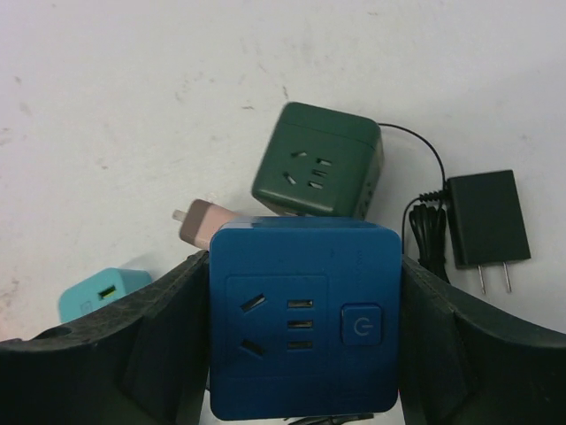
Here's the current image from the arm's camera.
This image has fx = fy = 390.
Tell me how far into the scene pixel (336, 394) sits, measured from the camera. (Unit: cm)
12
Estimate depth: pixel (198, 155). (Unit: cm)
29
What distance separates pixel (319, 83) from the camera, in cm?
27
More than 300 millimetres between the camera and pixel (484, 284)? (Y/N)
N
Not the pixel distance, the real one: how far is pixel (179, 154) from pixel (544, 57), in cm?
26
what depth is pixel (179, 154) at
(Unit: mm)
291
